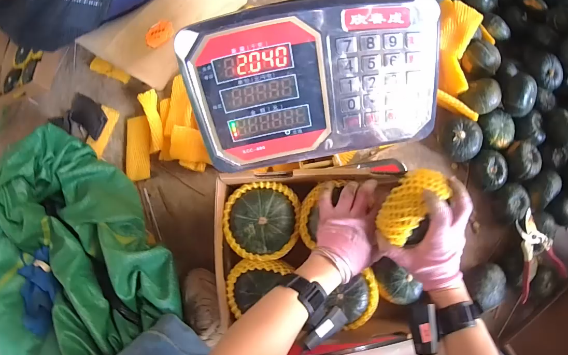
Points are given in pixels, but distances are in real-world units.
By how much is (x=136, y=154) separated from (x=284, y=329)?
51.0cm

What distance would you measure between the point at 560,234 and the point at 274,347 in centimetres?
76.6

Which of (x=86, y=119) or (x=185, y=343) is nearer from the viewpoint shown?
(x=185, y=343)

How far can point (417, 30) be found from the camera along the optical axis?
0.247 m

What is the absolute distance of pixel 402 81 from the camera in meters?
0.278

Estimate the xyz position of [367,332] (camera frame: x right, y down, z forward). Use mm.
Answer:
(125, 241, 439)

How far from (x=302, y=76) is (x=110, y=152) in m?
0.596

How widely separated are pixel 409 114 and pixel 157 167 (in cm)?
55.2

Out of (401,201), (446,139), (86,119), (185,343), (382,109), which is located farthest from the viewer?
(86,119)

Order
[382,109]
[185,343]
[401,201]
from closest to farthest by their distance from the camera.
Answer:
1. [382,109]
2. [401,201]
3. [185,343]

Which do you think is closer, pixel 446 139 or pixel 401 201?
pixel 401 201

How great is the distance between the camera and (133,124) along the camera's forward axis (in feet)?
2.185

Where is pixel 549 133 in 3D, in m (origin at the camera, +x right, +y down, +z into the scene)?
(0.619, -0.126, 0.555)

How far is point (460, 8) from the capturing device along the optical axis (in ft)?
1.742

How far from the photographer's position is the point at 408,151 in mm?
630

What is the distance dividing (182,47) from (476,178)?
0.602m

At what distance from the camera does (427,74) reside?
27.3 centimetres

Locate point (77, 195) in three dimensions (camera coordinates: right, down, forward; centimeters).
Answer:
(-44.7, 2.5, 57.6)

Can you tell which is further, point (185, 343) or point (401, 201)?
point (185, 343)

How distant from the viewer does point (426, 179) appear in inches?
14.51

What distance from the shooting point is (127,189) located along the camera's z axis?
0.611m

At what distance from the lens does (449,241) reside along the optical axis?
344 mm

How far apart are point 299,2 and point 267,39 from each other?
42 mm
